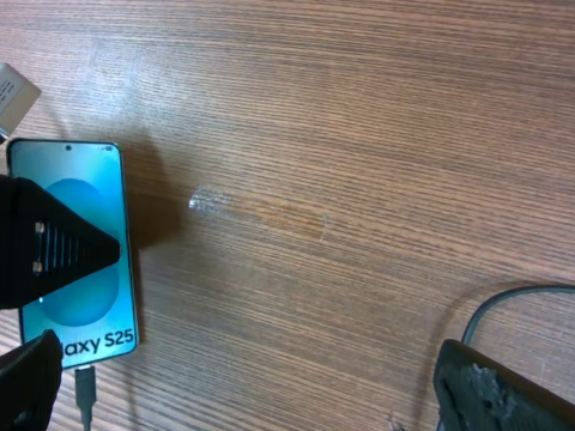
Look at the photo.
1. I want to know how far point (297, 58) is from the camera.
About 9.7 inches
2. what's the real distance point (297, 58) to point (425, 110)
About 3.3 inches
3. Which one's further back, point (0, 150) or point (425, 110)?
Point (0, 150)
